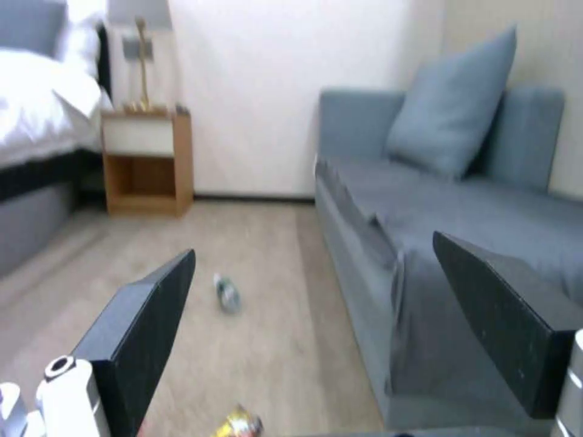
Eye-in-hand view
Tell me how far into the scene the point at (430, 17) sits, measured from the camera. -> 184 centimeters
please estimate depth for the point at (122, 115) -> 155 centimeters
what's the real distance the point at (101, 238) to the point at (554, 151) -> 190 centimeters
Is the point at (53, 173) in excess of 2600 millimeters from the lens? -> no
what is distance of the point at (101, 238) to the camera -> 139 centimeters
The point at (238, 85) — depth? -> 187 centimeters
